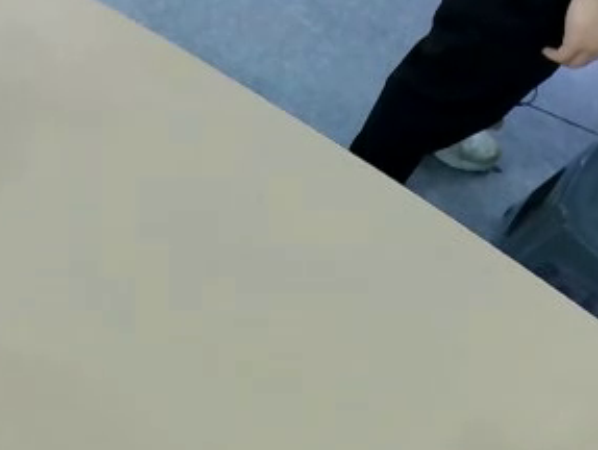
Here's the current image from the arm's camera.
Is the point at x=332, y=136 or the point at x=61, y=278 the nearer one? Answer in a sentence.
Of the point at x=332, y=136 and the point at x=61, y=278, nearest the camera position is the point at x=61, y=278.
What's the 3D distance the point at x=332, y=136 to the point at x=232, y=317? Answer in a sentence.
The 3D distance between the point at x=332, y=136 and the point at x=232, y=317 comes to 1.205 m.
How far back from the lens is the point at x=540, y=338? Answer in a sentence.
The distance between the lens and the point at x=540, y=338 is 0.729 m.
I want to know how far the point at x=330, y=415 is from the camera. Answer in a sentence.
The camera depth at the point at x=330, y=415 is 0.666 m.
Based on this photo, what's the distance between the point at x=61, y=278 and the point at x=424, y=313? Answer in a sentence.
The real-world distance between the point at x=61, y=278 and the point at x=424, y=313 is approximately 0.350 m.
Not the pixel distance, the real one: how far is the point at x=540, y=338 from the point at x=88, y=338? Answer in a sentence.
From the point at x=540, y=338 to the point at x=88, y=338 it is 0.443 m.
